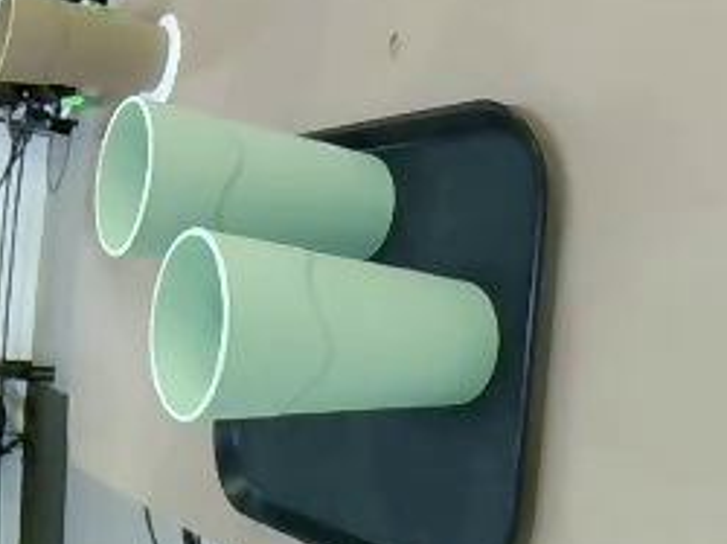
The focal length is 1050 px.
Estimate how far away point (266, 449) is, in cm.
73.4
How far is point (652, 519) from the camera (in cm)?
45.7
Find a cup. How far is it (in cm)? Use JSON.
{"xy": [266, 327], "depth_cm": 44.1}
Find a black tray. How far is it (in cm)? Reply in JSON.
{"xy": [408, 493], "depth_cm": 59.9}
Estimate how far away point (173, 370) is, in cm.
49.0
